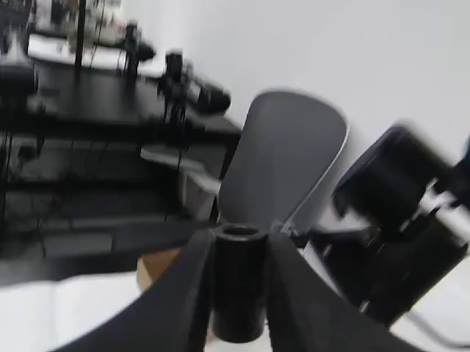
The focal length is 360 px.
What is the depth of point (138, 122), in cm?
137.7
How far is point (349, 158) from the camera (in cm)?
106.4
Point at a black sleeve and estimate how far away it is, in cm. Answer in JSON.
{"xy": [236, 286], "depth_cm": 10.5}
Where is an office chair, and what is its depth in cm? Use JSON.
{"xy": [283, 158], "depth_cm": 115.4}
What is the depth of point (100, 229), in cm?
194.8
